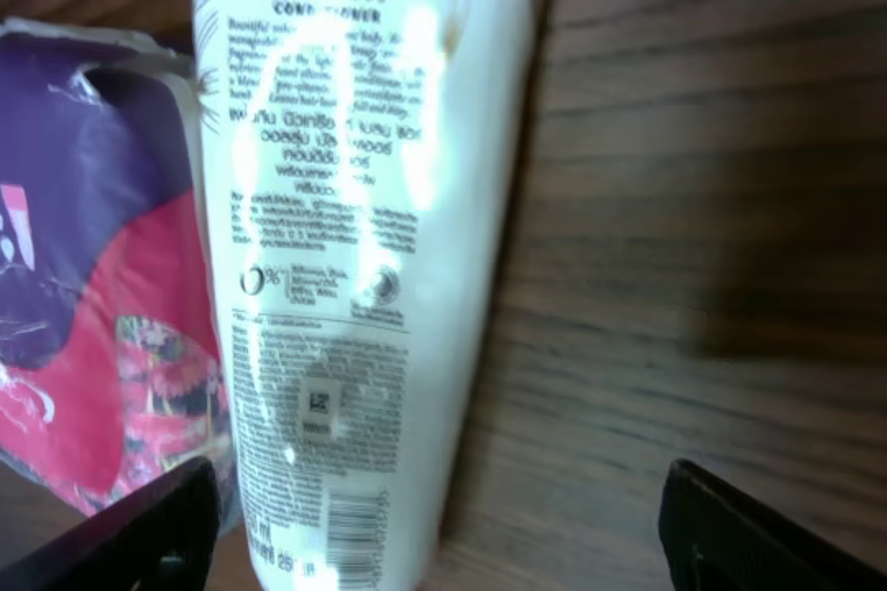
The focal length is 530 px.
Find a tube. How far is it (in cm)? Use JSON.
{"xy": [360, 91], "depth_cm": 9.4}
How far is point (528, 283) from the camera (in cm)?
12.3
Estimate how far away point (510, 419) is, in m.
0.14
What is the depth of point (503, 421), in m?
0.14
